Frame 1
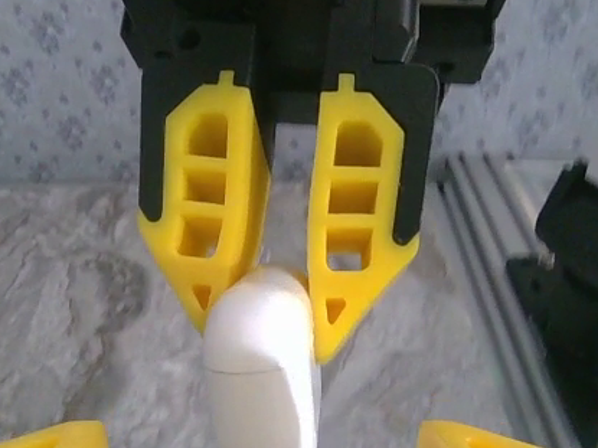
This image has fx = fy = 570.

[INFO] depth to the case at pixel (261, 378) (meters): 0.104
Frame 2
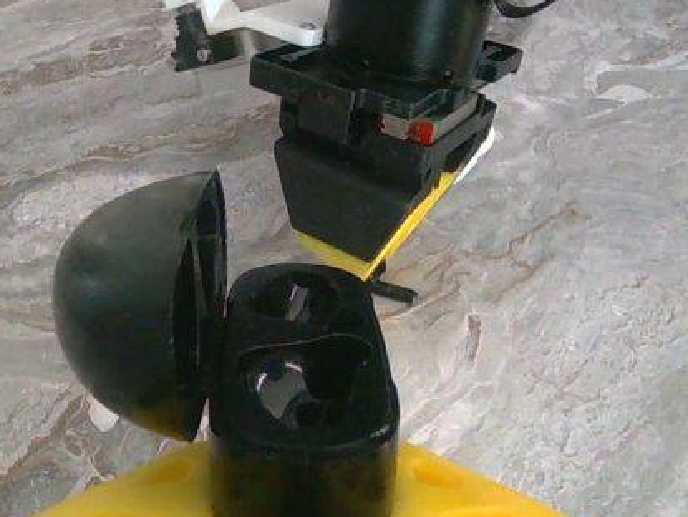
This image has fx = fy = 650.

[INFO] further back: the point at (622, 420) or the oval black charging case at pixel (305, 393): point at (622, 420)
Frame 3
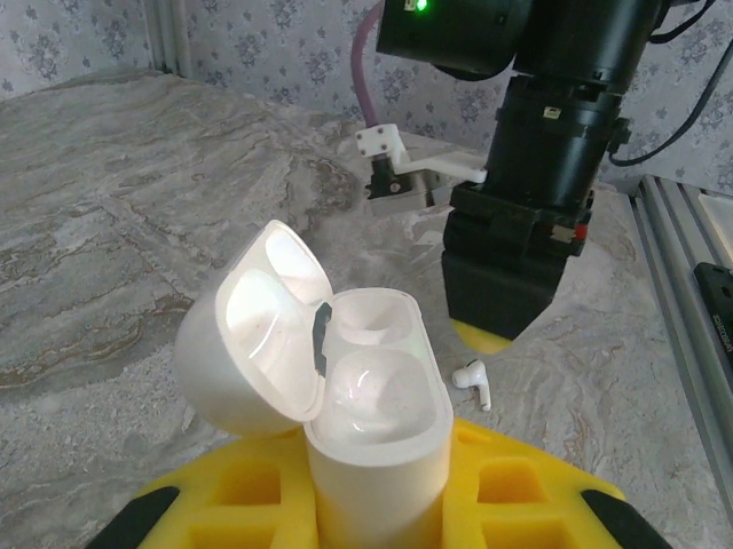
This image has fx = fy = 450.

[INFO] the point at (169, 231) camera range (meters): 0.367
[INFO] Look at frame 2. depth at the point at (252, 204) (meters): 0.321
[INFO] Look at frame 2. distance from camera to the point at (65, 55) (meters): 0.394
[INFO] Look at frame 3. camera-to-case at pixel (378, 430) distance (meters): 0.060
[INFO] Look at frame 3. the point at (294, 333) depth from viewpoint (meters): 0.070
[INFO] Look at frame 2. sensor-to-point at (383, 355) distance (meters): 0.074
